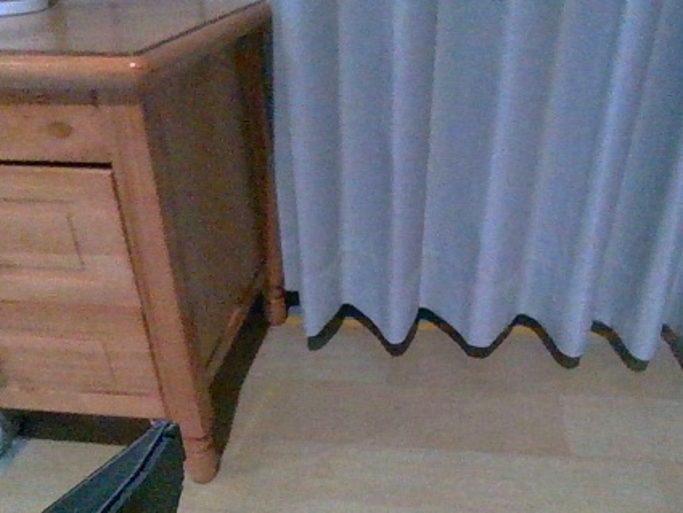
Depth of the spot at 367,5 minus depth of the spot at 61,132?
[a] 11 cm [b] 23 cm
b
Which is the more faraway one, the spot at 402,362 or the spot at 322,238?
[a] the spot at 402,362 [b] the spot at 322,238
a
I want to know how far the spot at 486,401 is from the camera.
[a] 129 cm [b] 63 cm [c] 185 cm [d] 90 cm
d
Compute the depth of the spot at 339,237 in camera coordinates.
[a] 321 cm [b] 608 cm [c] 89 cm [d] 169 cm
c
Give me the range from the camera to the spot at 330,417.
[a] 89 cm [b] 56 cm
a
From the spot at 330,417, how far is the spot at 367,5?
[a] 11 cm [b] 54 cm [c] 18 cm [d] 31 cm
b
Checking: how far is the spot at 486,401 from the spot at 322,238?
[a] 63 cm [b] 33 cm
b
